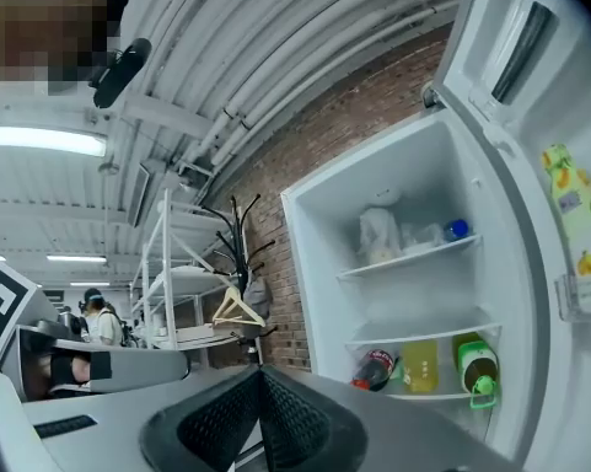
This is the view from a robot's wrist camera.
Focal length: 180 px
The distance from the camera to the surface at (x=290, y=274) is 48 in.
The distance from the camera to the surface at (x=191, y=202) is 81 in.
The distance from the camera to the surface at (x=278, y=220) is 54 in.
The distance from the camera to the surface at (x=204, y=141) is 56 in.
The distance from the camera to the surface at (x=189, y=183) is 72 in.
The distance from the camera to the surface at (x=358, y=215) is 28 in.
